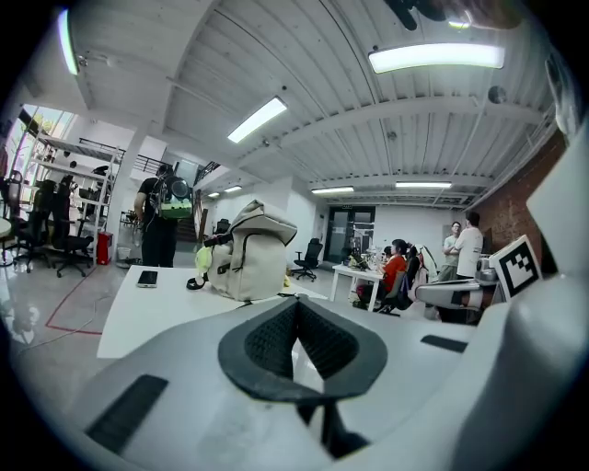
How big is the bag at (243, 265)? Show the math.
Actual size ≈ 40.2 cm
Edges: (217, 290), (290, 222)
Size in pixels = √((290 − 217)² + (290 − 222)²) = 100 px
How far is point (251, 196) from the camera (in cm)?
471.1
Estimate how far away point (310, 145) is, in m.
2.51
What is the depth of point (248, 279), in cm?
48.4
